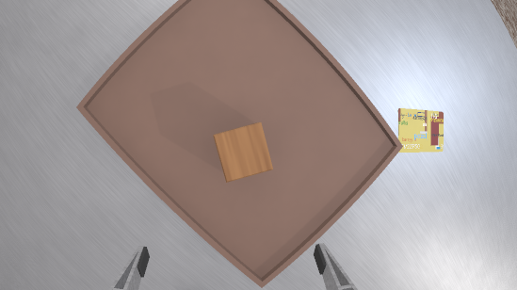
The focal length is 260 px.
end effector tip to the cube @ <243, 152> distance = 11.3 centimetres.
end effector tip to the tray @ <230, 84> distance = 18.1 centimetres.
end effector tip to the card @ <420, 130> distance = 29.2 centimetres.
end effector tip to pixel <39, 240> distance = 30.7 centimetres.
